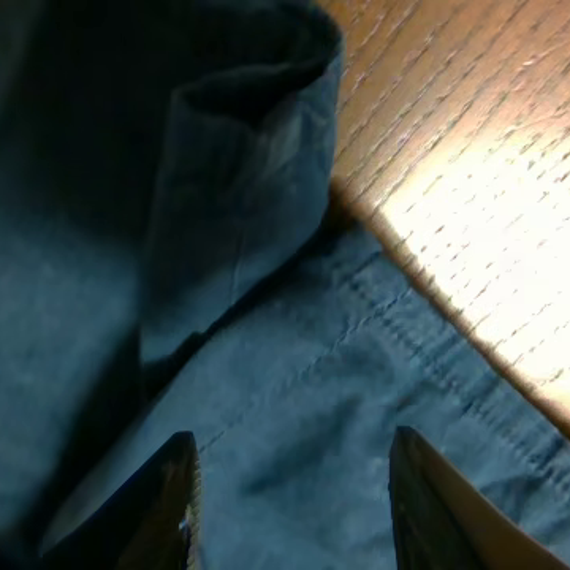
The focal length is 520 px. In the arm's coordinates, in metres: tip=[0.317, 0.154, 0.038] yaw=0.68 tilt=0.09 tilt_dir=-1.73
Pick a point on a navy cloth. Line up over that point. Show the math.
Navy cloth: pixel (62, 152)
Spot straight below the gripper: (303, 329)
Error right in the picture: about -0.058 m
Error up in the picture: about 0.046 m
Picture right, in the arm's axes = (cos(yaw), sin(yaw)) = (cos(0.68), sin(0.68)) = (0.778, 0.629)
Picture up, in the arm's axes = (-sin(yaw), cos(yaw)) = (-0.629, 0.778)
Move = error right * picture right + error up * picture up = -0.058 * (0.778, 0.629) + 0.046 * (-0.629, 0.778) = (-0.074, -0.001) m
New position = tip + move = (0.317, 0.154) + (-0.074, -0.001) = (0.243, 0.153) m
Distance to move = sqrt((-0.074)^2 + (-0.001)^2) = 0.074 m
Lined up to begin with (within 0.02 m)? 0.074 >= 0.02, so no
